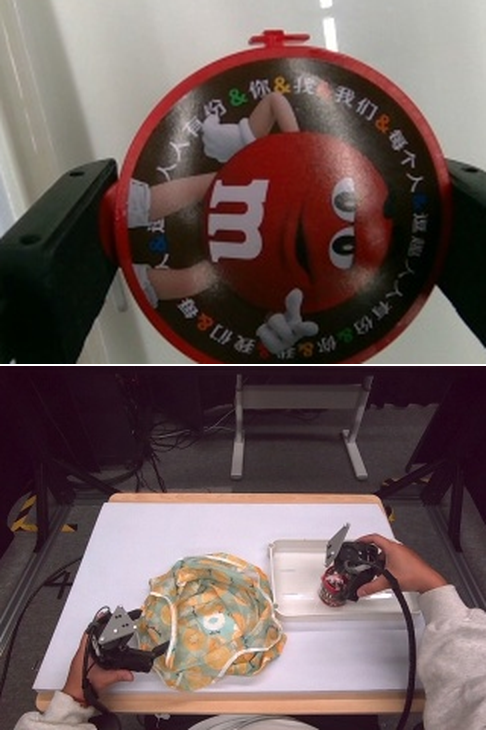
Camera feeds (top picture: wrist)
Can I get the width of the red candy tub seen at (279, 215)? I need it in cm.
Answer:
That'd be about 6.1 centimetres.
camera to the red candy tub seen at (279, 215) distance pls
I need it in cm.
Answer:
Estimated at 7.7 centimetres.
